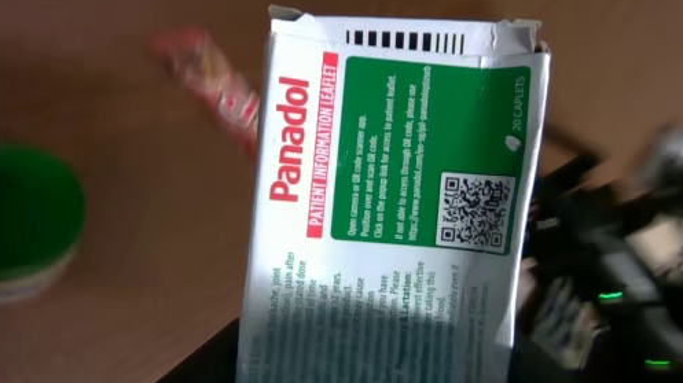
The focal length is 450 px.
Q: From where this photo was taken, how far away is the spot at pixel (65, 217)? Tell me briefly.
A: Seen from the camera, the spot at pixel (65, 217) lies at a depth of 23.4 centimeters.
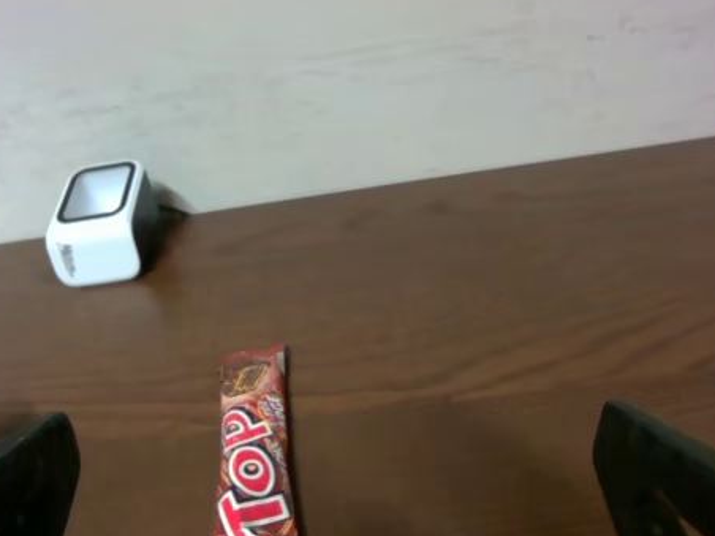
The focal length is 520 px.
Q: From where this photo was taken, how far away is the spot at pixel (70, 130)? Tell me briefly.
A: Seen from the camera, the spot at pixel (70, 130) lies at a depth of 54.9 centimeters.
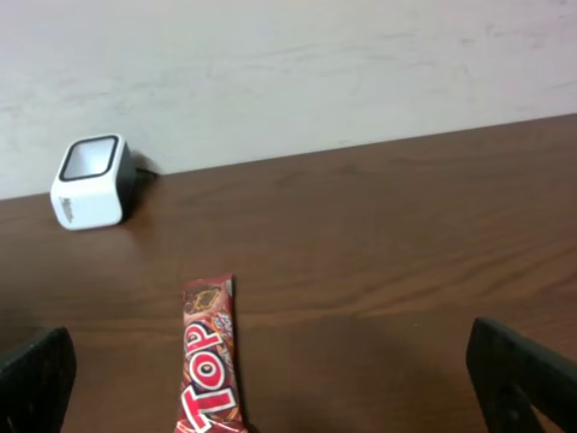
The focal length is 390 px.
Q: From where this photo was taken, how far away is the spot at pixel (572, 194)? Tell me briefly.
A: Seen from the camera, the spot at pixel (572, 194) lies at a depth of 41.5 centimeters.
